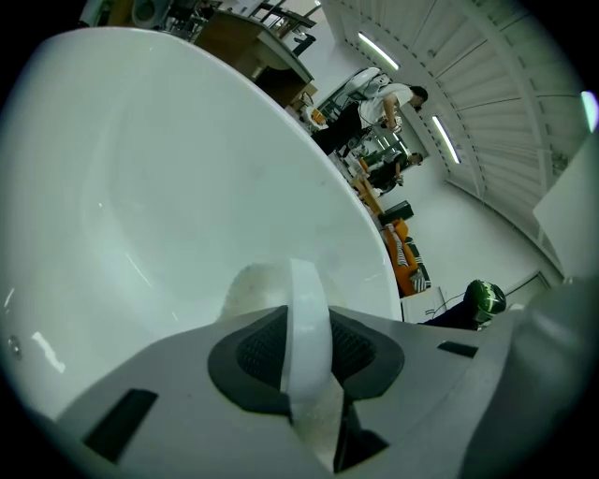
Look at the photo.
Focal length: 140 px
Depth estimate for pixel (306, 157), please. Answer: 153 millimetres
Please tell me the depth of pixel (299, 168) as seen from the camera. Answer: 160 millimetres
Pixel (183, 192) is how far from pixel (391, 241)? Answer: 3213 millimetres
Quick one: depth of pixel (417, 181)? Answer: 3481 millimetres
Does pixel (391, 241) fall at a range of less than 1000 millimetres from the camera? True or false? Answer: false
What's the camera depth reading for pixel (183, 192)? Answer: 185 millimetres
